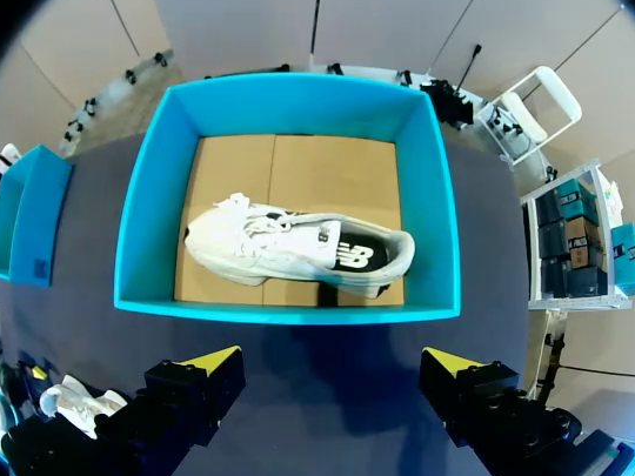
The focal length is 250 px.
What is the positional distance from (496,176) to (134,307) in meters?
0.664

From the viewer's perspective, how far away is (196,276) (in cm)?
33.8

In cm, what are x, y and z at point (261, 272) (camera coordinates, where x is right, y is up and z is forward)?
(-6.4, -3.8, 27.8)

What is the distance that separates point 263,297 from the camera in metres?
0.340

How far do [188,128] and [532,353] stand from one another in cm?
209.2

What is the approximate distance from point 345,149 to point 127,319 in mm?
476

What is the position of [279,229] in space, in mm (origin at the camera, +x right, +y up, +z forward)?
(-42, 9, 270)

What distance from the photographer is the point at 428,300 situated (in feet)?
0.915

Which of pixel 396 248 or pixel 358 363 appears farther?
pixel 358 363

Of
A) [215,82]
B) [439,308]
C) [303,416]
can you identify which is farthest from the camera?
[303,416]

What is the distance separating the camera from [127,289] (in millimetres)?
215

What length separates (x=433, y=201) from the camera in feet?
0.926

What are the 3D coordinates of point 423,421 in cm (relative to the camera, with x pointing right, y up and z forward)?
(17.8, -30.9, 30.6)

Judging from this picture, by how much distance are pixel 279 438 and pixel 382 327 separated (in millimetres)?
248

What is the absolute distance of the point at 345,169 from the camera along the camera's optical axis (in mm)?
393

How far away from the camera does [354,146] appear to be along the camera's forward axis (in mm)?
405

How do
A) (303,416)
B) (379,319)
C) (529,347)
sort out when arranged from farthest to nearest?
(529,347), (303,416), (379,319)

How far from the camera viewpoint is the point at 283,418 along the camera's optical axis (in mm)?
301

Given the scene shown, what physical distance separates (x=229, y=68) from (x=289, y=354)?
1.650m

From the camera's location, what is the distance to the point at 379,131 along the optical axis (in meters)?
0.386

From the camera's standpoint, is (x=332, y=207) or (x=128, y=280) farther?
(x=332, y=207)

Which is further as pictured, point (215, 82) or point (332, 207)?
point (332, 207)

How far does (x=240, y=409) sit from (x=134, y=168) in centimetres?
36.7
